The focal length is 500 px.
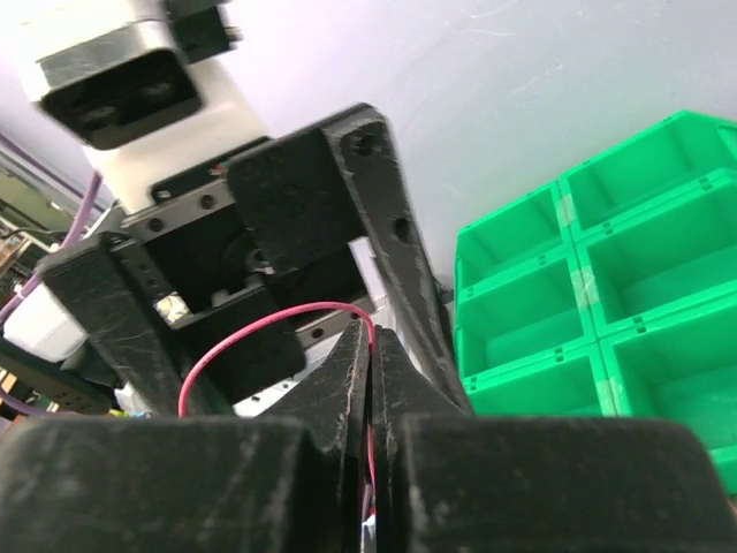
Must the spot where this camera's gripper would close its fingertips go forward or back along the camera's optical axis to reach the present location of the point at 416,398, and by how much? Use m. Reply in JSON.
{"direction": "back", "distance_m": 0.061}

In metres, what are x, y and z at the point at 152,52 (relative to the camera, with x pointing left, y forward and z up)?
(0.060, 0.138, 0.062)

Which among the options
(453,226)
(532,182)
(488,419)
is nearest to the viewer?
(488,419)

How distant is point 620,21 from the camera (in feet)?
1.71

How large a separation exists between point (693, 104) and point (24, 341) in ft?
2.40

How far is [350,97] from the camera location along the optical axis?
1.977ft

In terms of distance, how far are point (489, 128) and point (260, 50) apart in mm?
289

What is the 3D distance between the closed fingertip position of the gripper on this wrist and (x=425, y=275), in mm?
38

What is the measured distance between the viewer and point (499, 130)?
2.023 feet

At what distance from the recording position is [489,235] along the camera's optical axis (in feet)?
2.11

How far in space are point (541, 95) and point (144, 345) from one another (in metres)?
0.55

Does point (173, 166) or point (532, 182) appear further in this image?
point (532, 182)

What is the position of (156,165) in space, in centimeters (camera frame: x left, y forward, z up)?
(7.5, 17.8, 3.9)

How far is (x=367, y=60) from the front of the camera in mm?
572

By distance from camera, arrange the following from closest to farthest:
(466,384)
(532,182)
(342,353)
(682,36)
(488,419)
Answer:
(488,419) < (342,353) < (466,384) < (682,36) < (532,182)

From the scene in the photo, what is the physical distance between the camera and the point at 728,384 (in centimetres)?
39.8

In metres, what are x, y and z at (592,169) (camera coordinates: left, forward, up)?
(-0.255, 0.560, 0.122)

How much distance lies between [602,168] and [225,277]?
49.5cm

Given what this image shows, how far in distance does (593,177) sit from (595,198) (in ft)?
0.09

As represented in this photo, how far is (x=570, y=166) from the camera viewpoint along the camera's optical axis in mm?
642

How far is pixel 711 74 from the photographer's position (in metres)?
0.55

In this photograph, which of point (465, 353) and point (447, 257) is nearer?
point (465, 353)

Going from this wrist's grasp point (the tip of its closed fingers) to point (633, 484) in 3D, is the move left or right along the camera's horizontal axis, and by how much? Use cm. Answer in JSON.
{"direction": "right", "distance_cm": 1.6}

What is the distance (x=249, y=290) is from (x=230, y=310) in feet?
0.03

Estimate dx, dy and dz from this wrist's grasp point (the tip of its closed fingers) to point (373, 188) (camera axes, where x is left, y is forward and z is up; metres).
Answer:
(-0.001, 0.024, 0.048)

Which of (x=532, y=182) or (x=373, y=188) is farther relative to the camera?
(x=532, y=182)

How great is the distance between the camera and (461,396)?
172mm
